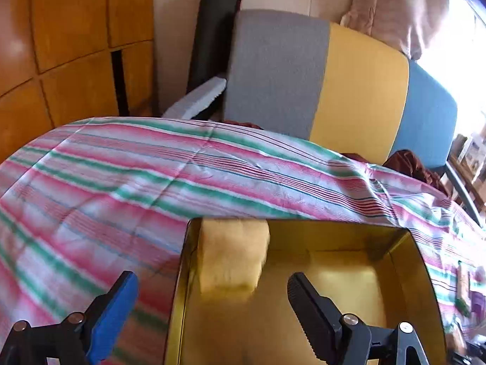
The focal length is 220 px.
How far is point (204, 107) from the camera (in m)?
0.611
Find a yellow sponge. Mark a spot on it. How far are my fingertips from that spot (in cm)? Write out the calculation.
Where the fingertips would meet: pixel (211, 269), depth ~ 13.1 cm
Yellow sponge: pixel (232, 256), depth ~ 17.2 cm
Ahead = object depth - fingertip depth = 17.2 - 13.1 = 4.1 cm
Right of the fingertips ~ 1.6 cm
Down from the fingertips ~ 0.0 cm
Total distance = sqrt(ahead**2 + right**2 + down**2) = sqrt(4.1**2 + 1.6**2 + 0.0**2) = 4.4 cm
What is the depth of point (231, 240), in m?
0.169
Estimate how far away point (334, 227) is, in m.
0.201
